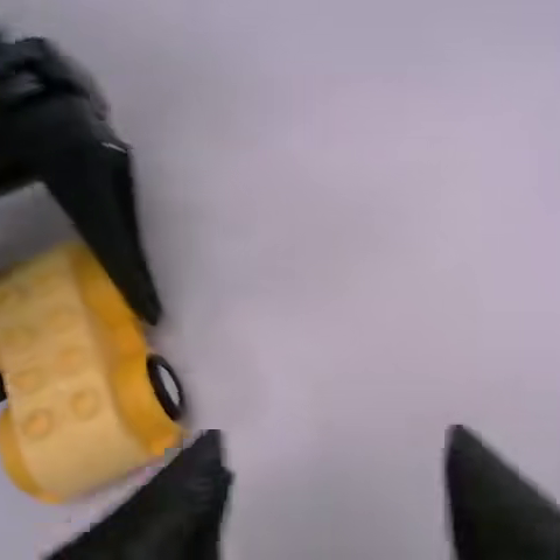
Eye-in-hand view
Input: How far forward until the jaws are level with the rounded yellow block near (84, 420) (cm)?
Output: 4.6
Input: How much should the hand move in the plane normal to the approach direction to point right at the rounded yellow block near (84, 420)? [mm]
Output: left by 84, then down by 34
